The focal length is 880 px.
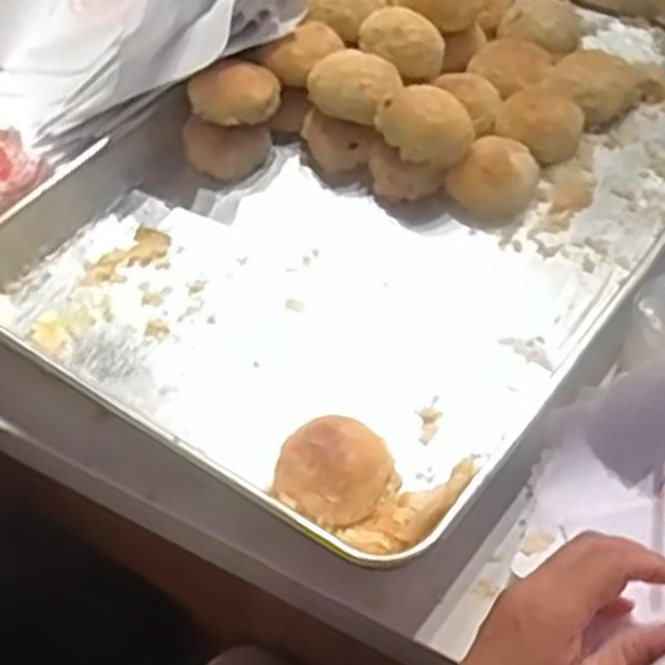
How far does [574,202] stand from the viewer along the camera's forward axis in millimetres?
661

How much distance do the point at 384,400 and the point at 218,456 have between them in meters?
0.111

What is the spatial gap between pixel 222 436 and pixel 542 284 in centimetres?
24.3

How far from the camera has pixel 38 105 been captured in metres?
0.784

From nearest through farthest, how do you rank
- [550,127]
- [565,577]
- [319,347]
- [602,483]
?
[565,577] < [602,483] < [319,347] < [550,127]

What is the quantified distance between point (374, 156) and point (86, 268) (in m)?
0.231

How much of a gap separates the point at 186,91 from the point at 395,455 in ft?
1.137

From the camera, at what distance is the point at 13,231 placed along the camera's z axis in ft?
2.153

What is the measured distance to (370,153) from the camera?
693 millimetres

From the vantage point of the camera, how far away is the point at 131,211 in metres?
0.708

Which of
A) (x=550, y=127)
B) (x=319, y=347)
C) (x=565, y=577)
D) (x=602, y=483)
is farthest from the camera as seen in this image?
(x=550, y=127)

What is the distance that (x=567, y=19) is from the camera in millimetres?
766

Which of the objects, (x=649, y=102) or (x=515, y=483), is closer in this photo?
(x=515, y=483)

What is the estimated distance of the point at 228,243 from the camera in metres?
0.676

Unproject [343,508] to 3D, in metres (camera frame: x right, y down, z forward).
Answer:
(0.006, 0.099, 0.490)

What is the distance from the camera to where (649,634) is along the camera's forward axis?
38.8cm

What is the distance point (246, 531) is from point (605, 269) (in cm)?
30.5

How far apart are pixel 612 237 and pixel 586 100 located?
138 millimetres

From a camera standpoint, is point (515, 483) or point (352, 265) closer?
point (515, 483)

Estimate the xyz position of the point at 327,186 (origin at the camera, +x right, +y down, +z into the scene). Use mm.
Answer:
(-3, -113, 708)

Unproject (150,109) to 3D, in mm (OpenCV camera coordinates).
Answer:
(-138, -169, 710)

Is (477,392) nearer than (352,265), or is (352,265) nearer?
(477,392)

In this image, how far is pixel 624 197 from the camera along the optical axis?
0.658 m
